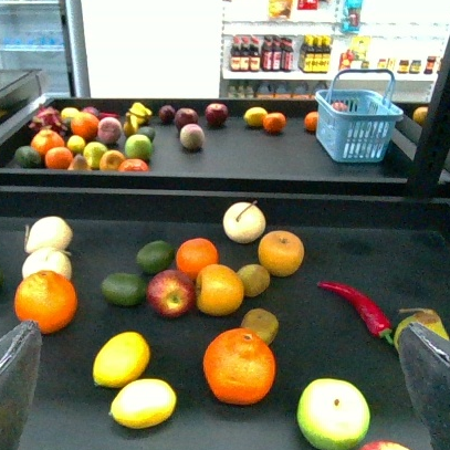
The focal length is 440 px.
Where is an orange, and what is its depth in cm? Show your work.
Pixel: (238, 362)
Edges: (239, 328), (239, 404)
Size in the image = 404 - 328 = 76 px
True size: about 9.6 cm
Distance from the camera = focal length * true size / size in the image = 440 * 9.6 / 76 = 55.6 cm
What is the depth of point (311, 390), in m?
0.54
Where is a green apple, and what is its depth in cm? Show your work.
Pixel: (333, 410)
Edges: (298, 410), (368, 421)
Size in the image = sqrt((368 - 298)^2 + (421 - 410)^2) = 71 px
True size: about 8.1 cm
Distance from the camera = focal length * true size / size in the image = 440 * 8.1 / 71 = 50.2 cm
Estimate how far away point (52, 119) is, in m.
1.66
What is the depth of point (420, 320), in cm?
64.8
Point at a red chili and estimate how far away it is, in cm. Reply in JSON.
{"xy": [370, 312], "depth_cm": 72.1}
